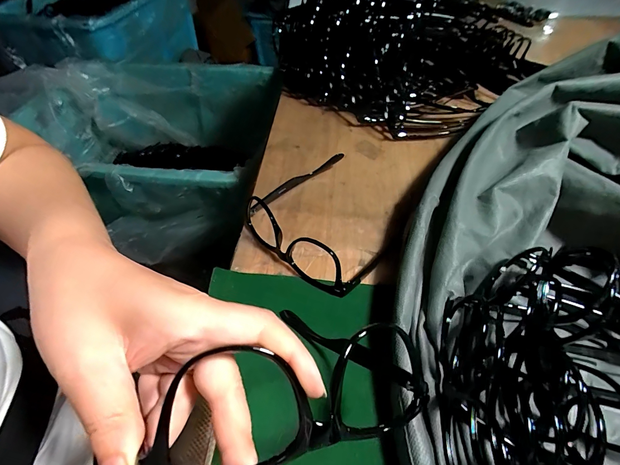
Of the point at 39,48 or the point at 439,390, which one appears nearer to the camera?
the point at 439,390

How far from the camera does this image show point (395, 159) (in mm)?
434

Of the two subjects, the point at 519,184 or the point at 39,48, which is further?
the point at 39,48

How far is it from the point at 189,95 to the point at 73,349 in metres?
0.945

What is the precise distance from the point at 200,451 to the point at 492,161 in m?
0.376

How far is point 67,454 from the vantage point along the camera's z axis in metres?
0.249

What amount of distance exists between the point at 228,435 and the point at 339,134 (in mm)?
417

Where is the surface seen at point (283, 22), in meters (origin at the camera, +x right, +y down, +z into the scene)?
(-0.043, -0.345, 0.529)

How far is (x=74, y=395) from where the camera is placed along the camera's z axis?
4.90 inches

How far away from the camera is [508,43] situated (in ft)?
1.841

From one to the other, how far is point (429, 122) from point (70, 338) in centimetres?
49.5

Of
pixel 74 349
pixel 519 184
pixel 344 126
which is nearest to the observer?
pixel 74 349

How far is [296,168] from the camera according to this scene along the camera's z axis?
0.439m

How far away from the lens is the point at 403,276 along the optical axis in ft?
0.925

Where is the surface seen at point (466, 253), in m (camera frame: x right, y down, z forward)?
(0.138, 0.018, 0.285)

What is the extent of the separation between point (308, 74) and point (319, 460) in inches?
19.01

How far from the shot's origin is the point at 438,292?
265 mm

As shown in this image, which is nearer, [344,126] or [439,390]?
[439,390]

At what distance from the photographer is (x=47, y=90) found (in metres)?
0.806

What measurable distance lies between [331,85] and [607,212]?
0.366m

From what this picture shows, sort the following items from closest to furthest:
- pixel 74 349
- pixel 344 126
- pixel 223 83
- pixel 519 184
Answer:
pixel 74 349 → pixel 519 184 → pixel 344 126 → pixel 223 83

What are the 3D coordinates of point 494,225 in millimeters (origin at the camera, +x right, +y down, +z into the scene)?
(167, -6, 292)

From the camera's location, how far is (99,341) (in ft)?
0.425
